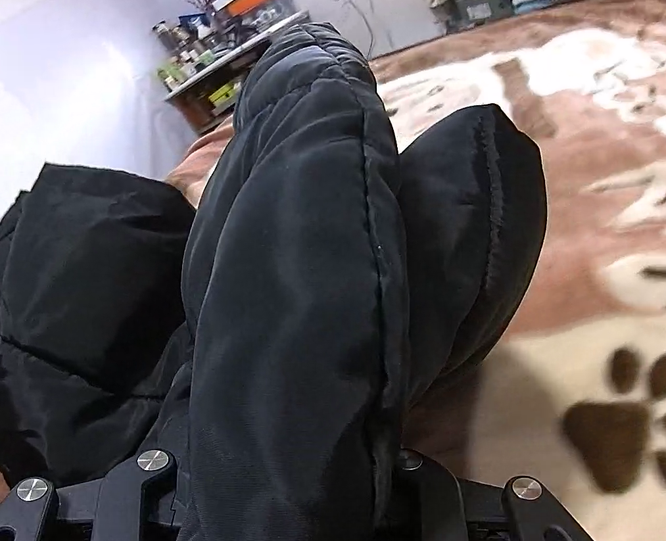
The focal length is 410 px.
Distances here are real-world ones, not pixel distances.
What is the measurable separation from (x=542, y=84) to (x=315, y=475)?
27.47 inches

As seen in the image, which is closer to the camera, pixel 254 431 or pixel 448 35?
pixel 254 431

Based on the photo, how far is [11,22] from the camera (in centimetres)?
108.1

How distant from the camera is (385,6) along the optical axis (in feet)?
5.331

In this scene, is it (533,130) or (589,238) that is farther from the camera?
(533,130)

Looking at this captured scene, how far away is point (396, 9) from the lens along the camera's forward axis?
1.617 m

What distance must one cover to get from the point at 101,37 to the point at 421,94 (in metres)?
1.689

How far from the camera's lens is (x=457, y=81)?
71.4 cm

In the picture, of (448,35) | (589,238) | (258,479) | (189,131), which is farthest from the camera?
(189,131)

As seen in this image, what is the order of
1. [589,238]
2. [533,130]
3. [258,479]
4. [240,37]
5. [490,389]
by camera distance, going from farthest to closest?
[240,37] → [533,130] → [589,238] → [490,389] → [258,479]

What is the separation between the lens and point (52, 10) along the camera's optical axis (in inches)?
49.45

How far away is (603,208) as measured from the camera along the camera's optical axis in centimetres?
33.6

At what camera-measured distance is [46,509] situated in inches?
2.05

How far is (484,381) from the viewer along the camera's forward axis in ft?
0.923

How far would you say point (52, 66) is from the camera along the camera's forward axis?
128.8 centimetres

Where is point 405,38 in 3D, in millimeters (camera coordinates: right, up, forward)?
(387, 1113, 1715)

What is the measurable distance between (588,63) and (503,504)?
74.4 centimetres

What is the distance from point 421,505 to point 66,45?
2.062 metres

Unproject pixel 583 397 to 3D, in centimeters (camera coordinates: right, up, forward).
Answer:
(17.9, -8.5, 23.6)

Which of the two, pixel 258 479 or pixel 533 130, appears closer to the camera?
pixel 258 479

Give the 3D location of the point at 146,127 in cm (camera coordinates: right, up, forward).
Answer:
(-87.8, 70.2, 172.8)

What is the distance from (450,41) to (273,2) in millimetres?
1152
